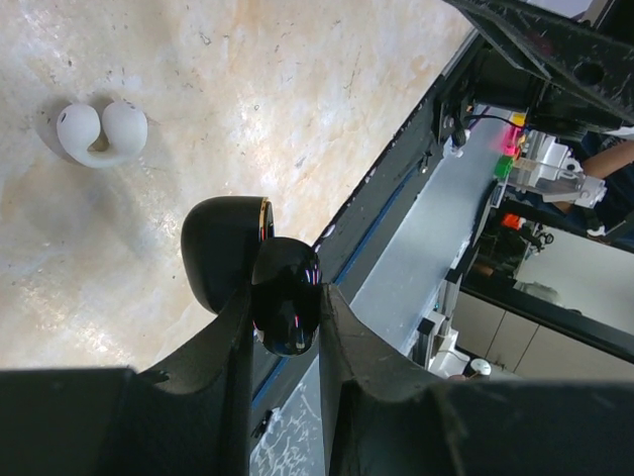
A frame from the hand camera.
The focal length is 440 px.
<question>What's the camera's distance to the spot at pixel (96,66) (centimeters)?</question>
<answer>about 13.2 cm</answer>
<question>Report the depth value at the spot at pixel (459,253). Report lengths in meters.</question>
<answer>about 0.926 m</answer>
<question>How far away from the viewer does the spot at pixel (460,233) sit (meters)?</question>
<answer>about 0.854 m</answer>
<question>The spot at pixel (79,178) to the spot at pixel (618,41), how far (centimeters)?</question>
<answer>about 18.7 cm</answer>
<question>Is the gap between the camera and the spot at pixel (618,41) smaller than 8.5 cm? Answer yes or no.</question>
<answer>no</answer>
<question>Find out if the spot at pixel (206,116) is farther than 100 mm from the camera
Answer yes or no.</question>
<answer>yes</answer>
